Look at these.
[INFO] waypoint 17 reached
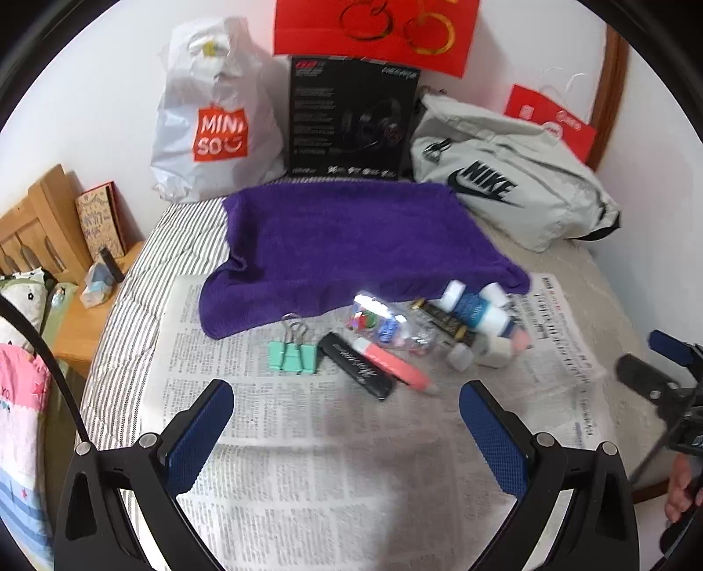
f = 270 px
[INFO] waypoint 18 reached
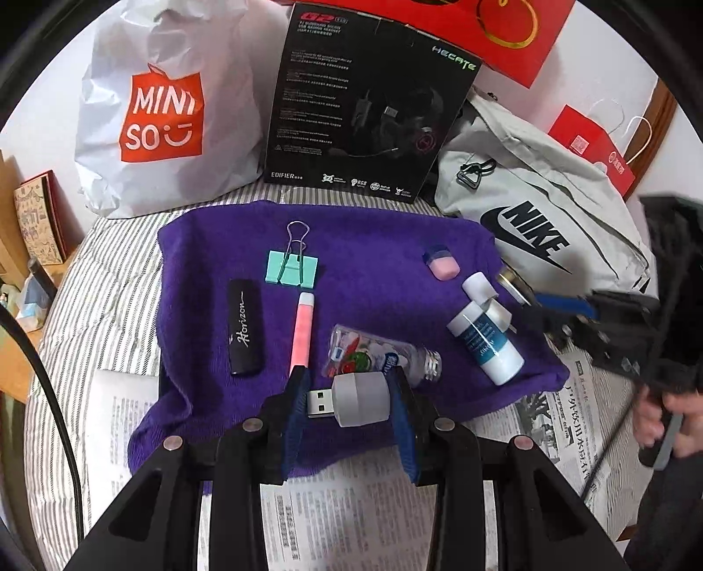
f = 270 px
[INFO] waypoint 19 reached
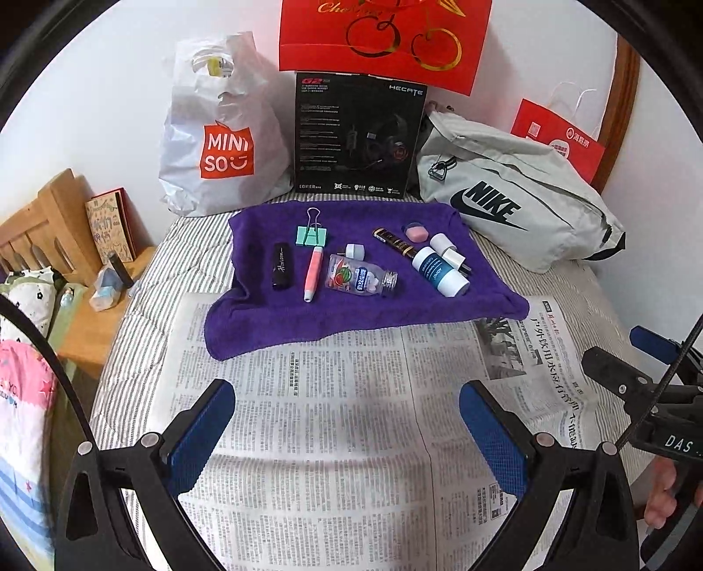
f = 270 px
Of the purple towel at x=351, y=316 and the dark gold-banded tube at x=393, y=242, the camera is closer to the purple towel.
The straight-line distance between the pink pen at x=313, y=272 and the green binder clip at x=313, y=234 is 7.6 cm.
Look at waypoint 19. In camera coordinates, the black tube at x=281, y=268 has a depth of 32.6 cm.
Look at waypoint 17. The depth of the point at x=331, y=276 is 30.2 cm.
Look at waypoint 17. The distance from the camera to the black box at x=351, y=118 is 37.2 cm.
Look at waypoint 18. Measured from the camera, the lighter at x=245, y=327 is 18.3 cm away.
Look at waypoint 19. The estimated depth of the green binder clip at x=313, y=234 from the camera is 36.6 cm.
